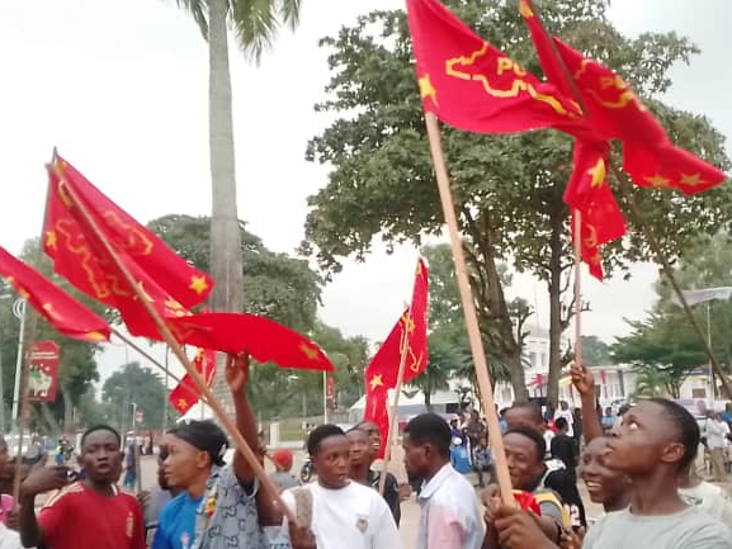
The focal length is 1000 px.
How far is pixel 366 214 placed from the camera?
19.3m

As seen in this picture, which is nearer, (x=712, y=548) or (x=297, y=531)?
(x=712, y=548)

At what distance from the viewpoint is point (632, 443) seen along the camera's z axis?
3.01 m

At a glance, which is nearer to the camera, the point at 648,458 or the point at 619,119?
the point at 648,458

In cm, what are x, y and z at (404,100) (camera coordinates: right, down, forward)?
(71, -323, 1852)

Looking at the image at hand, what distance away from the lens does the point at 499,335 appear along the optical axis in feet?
72.6

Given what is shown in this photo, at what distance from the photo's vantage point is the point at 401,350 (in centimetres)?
811

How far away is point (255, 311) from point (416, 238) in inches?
838

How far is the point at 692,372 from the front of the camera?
51910mm

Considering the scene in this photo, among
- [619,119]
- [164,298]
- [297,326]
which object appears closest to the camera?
[619,119]

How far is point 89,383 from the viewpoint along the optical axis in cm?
6702

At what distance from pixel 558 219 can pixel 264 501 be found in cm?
1687

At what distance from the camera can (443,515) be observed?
426 centimetres

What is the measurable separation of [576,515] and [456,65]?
2.15 metres

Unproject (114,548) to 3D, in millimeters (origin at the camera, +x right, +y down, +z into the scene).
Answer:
(-1153, 1259, 4662)

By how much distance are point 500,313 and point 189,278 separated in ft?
54.5

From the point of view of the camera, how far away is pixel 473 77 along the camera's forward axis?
4.23 meters

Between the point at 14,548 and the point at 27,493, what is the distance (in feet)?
1.56

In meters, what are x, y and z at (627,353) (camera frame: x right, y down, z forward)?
(13.66, 4.11, 51.95)

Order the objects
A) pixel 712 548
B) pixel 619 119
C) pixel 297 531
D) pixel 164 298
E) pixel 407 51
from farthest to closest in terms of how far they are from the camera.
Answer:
pixel 407 51 > pixel 164 298 > pixel 619 119 > pixel 297 531 > pixel 712 548

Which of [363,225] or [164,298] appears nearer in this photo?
[164,298]

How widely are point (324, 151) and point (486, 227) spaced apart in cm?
359

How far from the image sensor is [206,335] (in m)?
4.75
